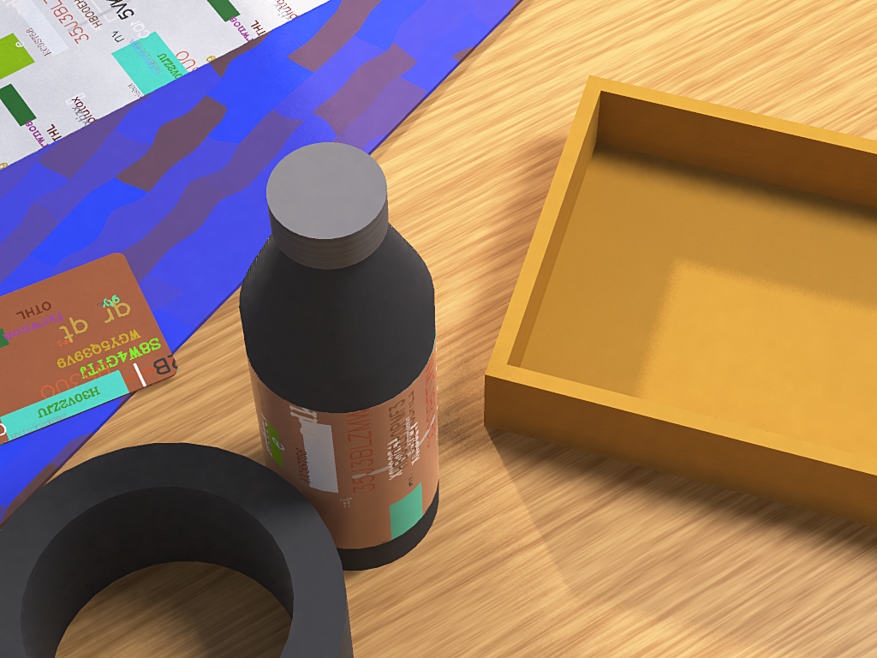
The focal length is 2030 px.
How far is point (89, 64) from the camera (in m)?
0.730
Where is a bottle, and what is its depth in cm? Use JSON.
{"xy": [345, 355], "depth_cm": 52.4}
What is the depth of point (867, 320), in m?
0.666
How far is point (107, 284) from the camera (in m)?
0.677
